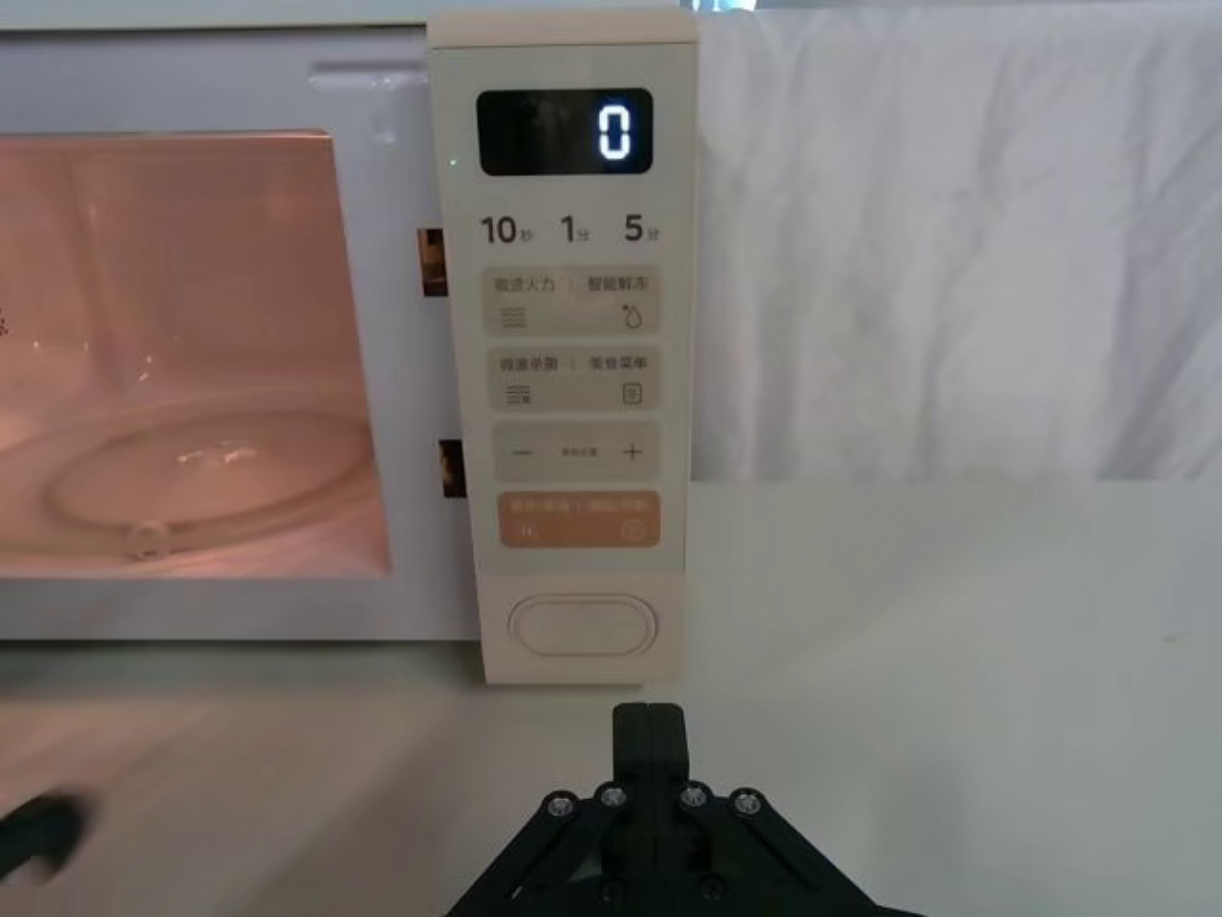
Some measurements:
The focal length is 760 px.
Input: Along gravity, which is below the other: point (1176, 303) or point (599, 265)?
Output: point (1176, 303)
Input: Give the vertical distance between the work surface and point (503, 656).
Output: approximately 2.9cm
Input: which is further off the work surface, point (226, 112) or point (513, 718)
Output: point (226, 112)
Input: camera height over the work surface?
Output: approximately 21.6cm
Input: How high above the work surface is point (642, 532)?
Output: approximately 8.5cm
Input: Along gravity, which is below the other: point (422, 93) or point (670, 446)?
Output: point (670, 446)
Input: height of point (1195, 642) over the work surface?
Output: approximately 0.0cm
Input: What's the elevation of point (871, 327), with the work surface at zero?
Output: approximately 9.0cm
